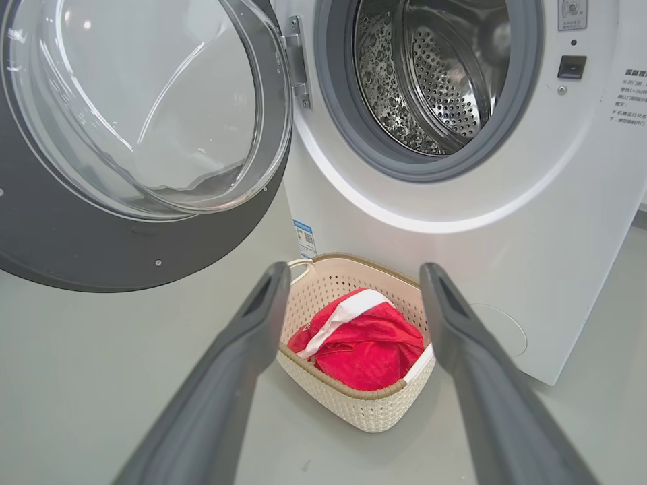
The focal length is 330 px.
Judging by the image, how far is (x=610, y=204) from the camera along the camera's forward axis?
31.7cm

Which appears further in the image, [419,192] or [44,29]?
[419,192]

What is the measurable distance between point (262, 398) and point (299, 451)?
11.3cm

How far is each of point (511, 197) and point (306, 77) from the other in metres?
0.358

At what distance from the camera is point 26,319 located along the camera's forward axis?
796mm

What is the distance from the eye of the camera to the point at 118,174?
0.345 metres

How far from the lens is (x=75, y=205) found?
32.6 centimetres

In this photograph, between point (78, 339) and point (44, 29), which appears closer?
point (44, 29)

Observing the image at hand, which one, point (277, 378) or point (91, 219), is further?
point (277, 378)

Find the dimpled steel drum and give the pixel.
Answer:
(442, 87)

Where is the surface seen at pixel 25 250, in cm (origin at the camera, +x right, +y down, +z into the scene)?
(-26.0, 0.8, 29.3)

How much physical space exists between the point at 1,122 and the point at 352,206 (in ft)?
1.429

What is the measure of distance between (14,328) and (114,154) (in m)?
0.735

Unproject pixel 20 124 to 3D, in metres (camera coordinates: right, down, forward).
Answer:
(-0.254, -0.099, 0.287)

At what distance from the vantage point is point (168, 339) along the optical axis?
678mm

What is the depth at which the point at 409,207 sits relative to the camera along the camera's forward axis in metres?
0.515

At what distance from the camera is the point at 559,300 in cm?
39.8

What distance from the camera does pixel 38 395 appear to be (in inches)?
23.26
